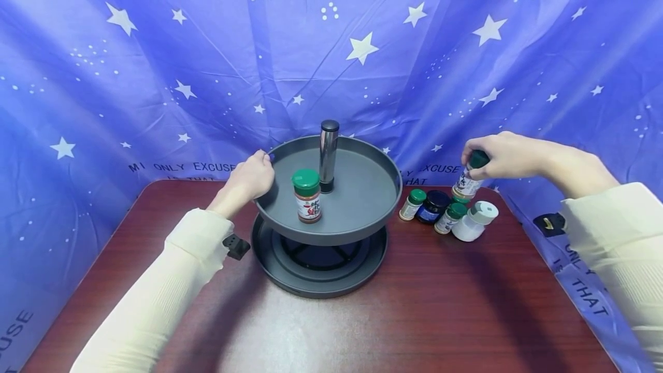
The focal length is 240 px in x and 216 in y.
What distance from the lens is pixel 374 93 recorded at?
456mm

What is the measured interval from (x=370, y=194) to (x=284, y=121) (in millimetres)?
242

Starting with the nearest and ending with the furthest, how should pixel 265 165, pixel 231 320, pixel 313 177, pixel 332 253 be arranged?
pixel 313 177, pixel 265 165, pixel 231 320, pixel 332 253

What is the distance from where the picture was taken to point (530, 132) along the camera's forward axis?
22.80 inches

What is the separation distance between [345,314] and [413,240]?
24.9cm

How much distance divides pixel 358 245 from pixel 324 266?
0.096 meters

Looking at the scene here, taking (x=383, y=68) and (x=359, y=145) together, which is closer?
(x=383, y=68)

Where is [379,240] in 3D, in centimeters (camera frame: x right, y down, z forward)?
(13.2, 14.4, 58.1)

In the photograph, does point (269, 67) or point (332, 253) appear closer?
point (269, 67)

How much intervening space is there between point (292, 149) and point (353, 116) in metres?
0.145

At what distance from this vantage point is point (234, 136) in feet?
1.833

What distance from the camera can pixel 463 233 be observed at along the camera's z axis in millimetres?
575

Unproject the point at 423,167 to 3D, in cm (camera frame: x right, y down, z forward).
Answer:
(27.0, -5.7, 65.8)

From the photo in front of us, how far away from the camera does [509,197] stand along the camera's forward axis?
66.5cm

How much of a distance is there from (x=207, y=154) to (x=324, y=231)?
0.426 m

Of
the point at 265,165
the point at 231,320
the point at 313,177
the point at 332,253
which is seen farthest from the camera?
the point at 332,253

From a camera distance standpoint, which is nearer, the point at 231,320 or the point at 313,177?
the point at 313,177

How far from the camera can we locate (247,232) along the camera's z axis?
1.844 ft

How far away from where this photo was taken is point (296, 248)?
54.9cm

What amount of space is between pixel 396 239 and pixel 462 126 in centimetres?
32.1

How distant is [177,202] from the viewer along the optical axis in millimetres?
600

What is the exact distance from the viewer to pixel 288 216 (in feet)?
1.282

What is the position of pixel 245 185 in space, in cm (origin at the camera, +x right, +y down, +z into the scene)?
(-11.0, -0.1, 34.2)
